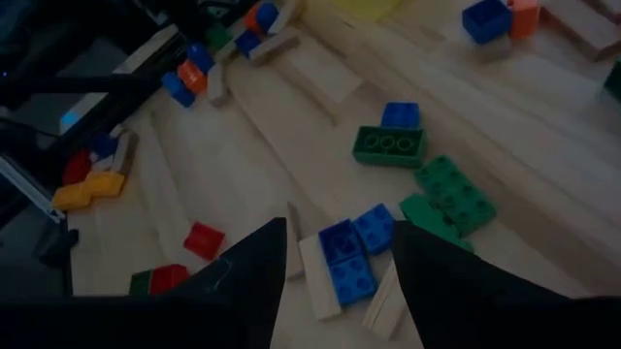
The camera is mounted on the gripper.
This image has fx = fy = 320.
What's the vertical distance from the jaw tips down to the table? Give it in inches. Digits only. 7.1
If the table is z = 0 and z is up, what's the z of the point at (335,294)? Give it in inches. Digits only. 0.7
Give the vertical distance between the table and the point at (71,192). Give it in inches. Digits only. 0.9
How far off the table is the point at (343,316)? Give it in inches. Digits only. 0.0
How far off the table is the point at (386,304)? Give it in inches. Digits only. 0.6
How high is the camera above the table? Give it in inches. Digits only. 11.0
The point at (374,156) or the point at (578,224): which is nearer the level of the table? point at (578,224)
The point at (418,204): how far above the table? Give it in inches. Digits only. 1.3
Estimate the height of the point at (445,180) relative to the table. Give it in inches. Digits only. 0.8
